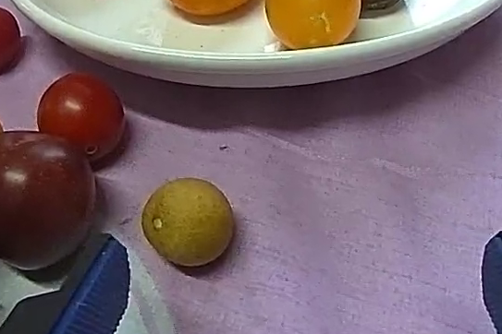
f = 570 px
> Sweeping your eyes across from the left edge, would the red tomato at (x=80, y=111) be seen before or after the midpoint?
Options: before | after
before
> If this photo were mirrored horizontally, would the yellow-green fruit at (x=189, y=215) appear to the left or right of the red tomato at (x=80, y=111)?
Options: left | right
left
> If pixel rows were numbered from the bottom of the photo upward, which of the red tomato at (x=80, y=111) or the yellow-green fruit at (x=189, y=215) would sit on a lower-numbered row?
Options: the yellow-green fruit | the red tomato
the yellow-green fruit
